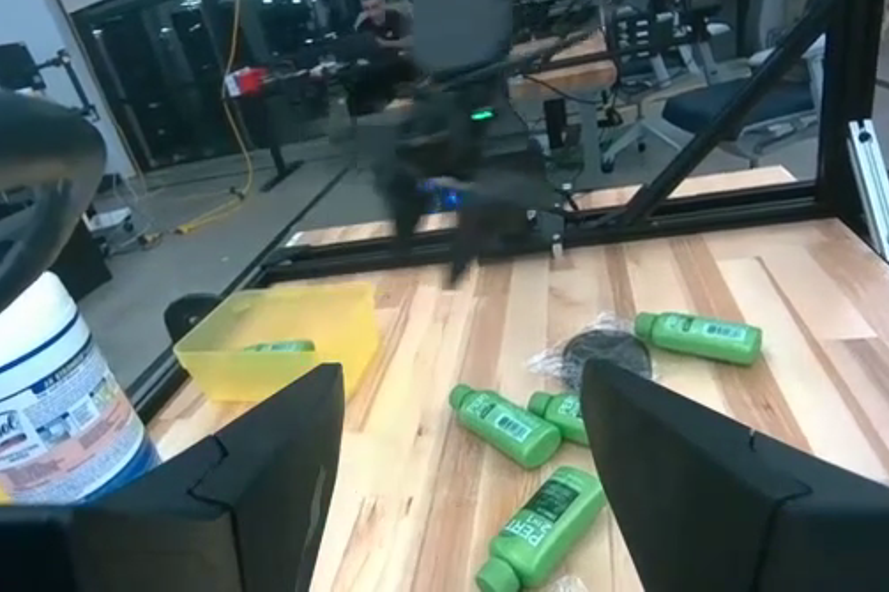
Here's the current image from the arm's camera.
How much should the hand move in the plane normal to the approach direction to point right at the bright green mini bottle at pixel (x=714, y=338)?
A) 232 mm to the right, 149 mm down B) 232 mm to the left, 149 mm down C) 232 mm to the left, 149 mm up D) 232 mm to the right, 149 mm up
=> A) 232 mm to the right, 149 mm down
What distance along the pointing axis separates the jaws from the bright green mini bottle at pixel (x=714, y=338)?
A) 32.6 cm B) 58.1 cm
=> A) 32.6 cm
